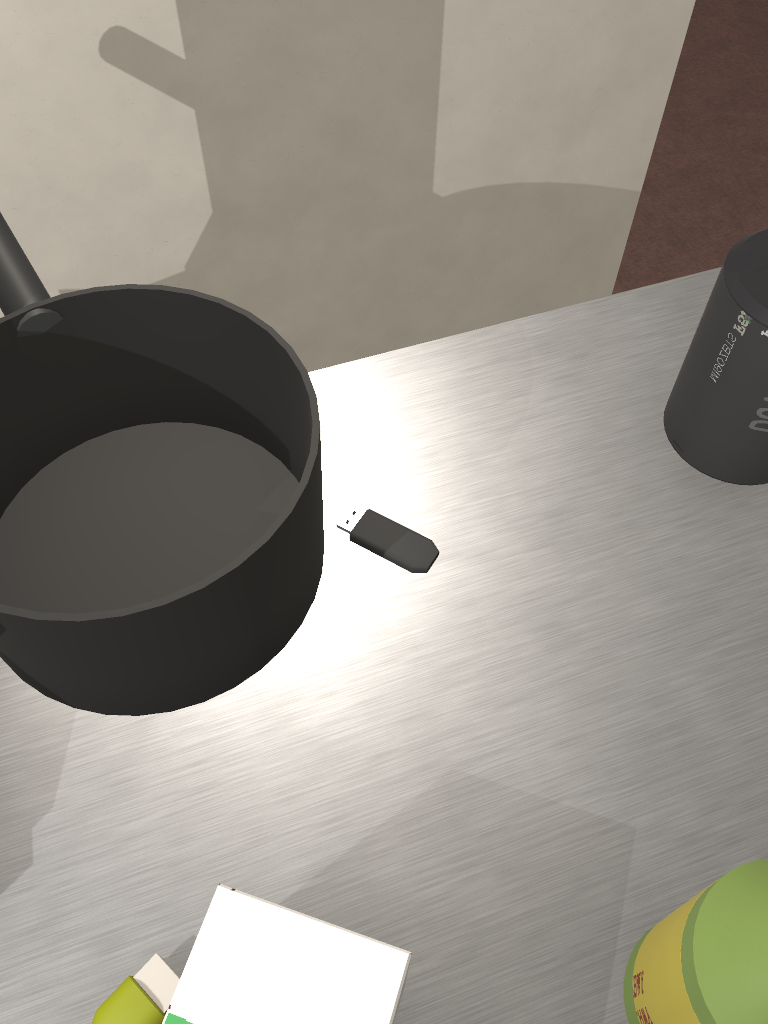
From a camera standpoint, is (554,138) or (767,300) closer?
(767,300)

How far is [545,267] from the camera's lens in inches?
40.09

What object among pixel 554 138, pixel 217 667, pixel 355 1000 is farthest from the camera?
pixel 554 138

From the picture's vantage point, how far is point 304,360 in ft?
3.299

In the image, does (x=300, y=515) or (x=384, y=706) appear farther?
(x=384, y=706)

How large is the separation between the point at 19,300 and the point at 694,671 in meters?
0.345

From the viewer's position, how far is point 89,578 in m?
0.434

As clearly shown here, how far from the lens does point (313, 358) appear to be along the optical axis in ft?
3.307

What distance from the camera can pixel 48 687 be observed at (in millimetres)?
389

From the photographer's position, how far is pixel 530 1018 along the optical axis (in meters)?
0.337

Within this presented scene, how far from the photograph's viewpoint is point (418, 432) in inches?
19.30

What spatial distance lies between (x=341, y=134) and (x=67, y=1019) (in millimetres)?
693

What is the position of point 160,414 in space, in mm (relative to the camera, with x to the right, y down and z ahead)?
(-117, -51, 482)

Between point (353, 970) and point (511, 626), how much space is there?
0.187m

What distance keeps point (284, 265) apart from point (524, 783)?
63.5 cm

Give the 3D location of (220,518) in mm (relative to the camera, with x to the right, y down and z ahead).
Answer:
(-81, 3, 454)

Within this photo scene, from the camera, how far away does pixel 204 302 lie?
0.412 metres

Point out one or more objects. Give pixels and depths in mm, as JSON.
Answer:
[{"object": "pot", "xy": [149, 492], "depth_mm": 462}]
